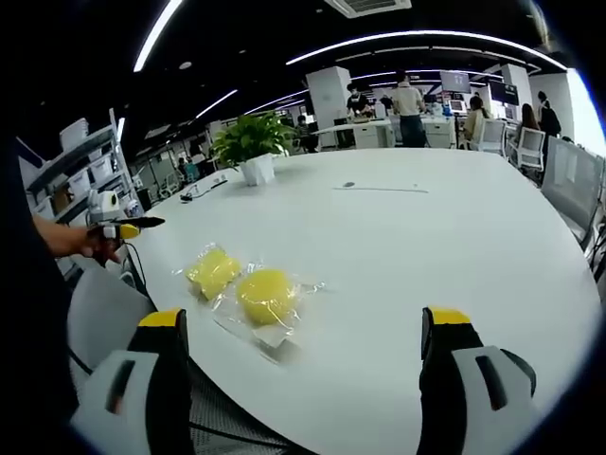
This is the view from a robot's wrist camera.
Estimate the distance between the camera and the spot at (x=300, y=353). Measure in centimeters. 19.9
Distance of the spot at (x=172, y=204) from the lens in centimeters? 116.9
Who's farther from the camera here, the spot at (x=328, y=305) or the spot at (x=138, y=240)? spot at (x=138, y=240)
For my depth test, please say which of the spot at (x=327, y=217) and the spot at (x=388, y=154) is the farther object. spot at (x=388, y=154)
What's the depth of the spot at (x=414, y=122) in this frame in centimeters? 208.5
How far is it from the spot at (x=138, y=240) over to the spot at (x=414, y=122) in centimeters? 299.3
